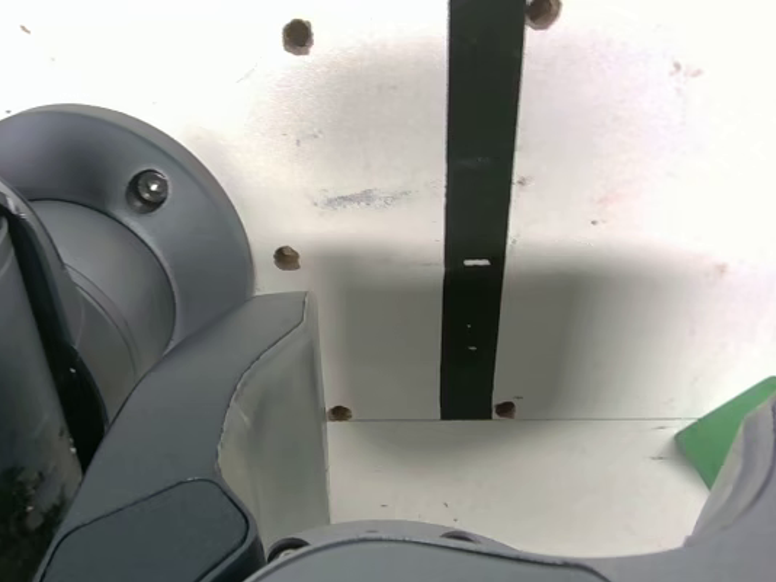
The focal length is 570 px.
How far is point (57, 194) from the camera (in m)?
0.162
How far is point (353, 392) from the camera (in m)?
0.221
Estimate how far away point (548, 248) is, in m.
0.181
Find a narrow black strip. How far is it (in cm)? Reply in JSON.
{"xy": [483, 202], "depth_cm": 17.5}
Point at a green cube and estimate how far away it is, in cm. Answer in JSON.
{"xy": [712, 438], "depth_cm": 20.8}
